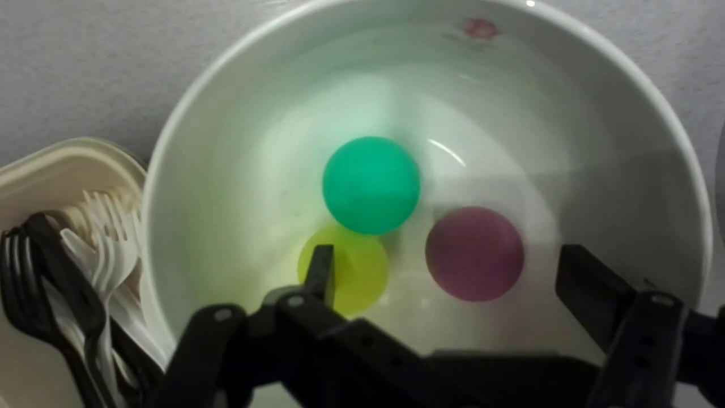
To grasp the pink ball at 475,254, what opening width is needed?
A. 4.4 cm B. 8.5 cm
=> A. 4.4 cm
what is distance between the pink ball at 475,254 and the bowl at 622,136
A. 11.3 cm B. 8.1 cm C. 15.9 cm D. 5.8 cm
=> B. 8.1 cm
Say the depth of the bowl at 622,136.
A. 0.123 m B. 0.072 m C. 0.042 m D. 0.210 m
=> A. 0.123 m
